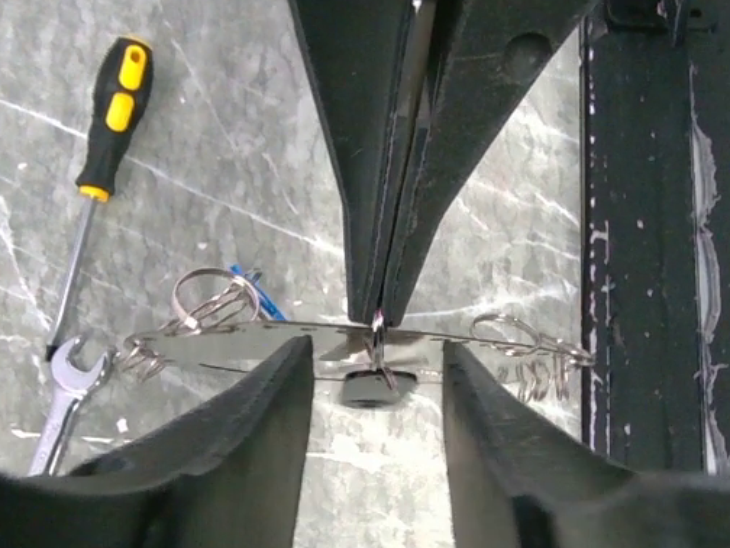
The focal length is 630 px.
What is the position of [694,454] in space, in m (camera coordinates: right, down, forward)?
(0.177, 0.096, 0.322)

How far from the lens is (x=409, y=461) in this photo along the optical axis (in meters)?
0.338

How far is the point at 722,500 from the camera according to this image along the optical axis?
32 mm

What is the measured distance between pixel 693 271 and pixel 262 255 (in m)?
0.249

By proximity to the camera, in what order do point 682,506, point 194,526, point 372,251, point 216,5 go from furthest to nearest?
1. point 216,5
2. point 372,251
3. point 194,526
4. point 682,506

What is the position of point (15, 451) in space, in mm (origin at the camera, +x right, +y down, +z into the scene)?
(-195, 99, 359)

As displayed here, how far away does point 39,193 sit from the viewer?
399mm

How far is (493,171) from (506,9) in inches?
11.60

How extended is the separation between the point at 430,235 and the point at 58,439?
12.17 inches

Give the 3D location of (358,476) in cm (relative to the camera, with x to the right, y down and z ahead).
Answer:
(-0.3, 10.9, 33.8)

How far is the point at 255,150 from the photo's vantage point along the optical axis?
39.3 cm

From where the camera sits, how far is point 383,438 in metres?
0.342

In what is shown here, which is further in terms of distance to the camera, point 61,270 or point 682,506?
point 61,270

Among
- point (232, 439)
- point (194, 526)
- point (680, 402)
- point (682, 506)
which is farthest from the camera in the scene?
point (680, 402)

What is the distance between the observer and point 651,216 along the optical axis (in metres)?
0.357

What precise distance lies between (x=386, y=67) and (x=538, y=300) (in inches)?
10.83

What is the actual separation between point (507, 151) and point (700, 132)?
116 millimetres

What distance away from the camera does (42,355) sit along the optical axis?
372 mm

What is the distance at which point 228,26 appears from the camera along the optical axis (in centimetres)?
41.7

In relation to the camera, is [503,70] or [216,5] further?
[216,5]

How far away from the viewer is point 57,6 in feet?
1.422

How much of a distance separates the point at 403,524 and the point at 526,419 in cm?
26.1
